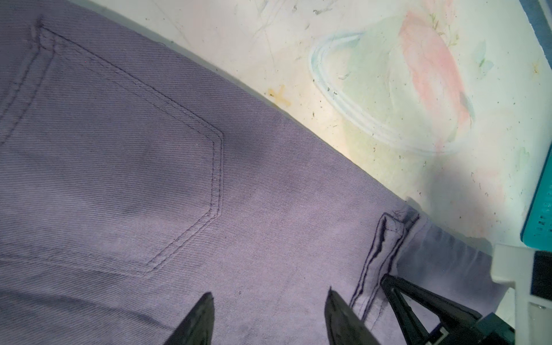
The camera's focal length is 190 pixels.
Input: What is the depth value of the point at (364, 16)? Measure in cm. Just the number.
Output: 20.1
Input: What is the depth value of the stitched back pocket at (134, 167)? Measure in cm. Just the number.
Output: 14.4
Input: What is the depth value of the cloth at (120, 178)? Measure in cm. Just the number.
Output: 14.1
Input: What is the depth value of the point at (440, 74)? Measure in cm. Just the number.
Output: 25.2
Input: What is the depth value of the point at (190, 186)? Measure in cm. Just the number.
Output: 15.7
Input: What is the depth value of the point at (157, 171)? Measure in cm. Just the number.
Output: 14.9
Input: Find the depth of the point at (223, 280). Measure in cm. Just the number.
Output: 17.2
